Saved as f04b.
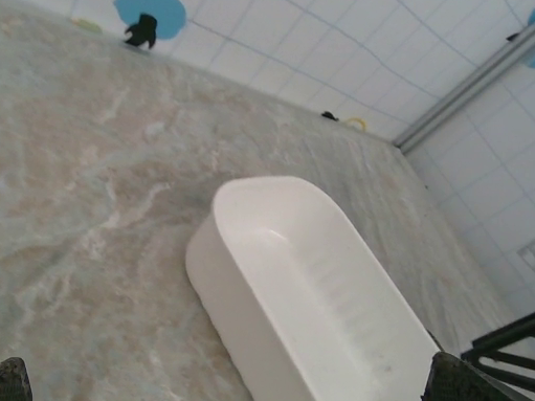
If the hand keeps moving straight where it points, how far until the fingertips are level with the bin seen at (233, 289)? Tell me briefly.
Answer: Around 15.0 centimeters to go.
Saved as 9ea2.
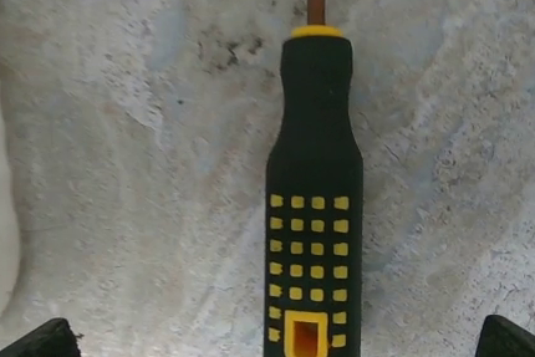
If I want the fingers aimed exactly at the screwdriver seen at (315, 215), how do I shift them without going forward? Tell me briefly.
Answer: You'd go 0.9 centimeters to the right and 1.1 centimeters up.
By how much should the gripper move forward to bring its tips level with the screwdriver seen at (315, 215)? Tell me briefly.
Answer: The screwdriver seen at (315, 215): 3.0 centimeters.
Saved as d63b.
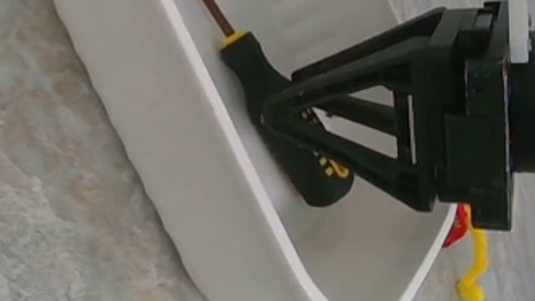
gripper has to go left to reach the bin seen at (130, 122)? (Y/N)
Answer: Y
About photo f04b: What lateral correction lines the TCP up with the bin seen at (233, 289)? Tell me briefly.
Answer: Something like 0.6 centimeters to the right.
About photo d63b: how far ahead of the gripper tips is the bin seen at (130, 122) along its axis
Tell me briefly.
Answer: 12.9 centimeters.
